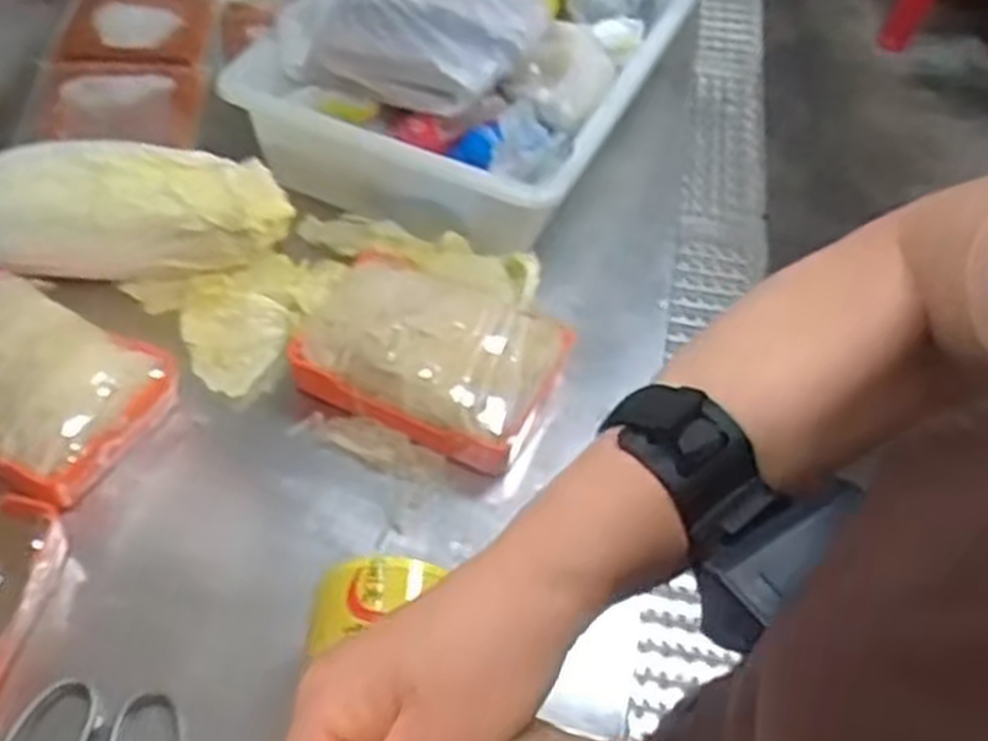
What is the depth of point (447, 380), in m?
0.655
